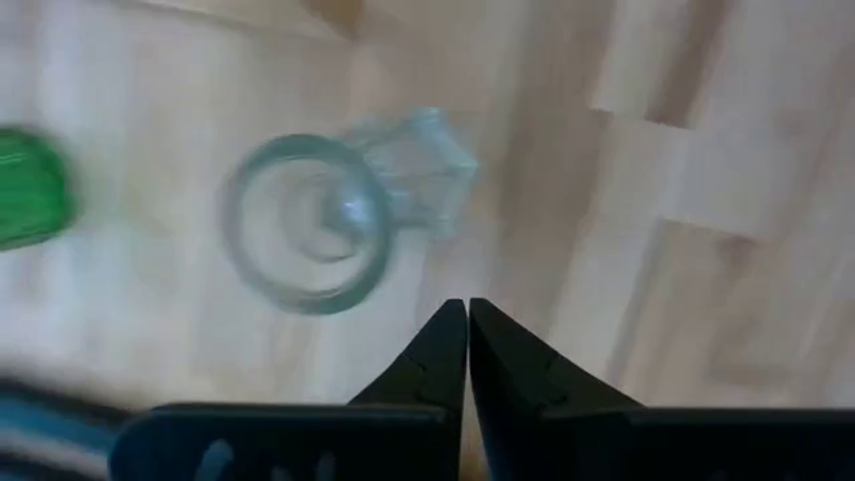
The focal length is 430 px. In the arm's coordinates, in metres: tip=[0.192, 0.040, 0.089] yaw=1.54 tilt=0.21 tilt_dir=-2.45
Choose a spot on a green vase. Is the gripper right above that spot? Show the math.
Green vase: at (36, 206)
Where the gripper would land: (481, 244)
Error right in the picture ≈ -0.223 m
Error up in the picture ≈ 0.017 m
Picture right, in the arm's axes = (cos(yaw), sin(yaw)) = (cos(1.54), sin(1.54)) = (0.031, 1.000)
Picture up, in the arm's axes = (-sin(yaw), cos(yaw)) = (-1.000, 0.031)
Move = error right × picture right + error up × picture up = -0.223 × (0.031, 1.000) + 0.017 × (-1.000, 0.031) = (-0.024, -0.222) m
Goal = tip + move = (0.192, 0.040) + (-0.024, -0.222) = (0.168, -0.182) m
Distance to move = √((-0.024)² + (-0.222)²) = 0.223 m
Lined up (within 0.02 m)? 0.223 ≥ 0.02, so no
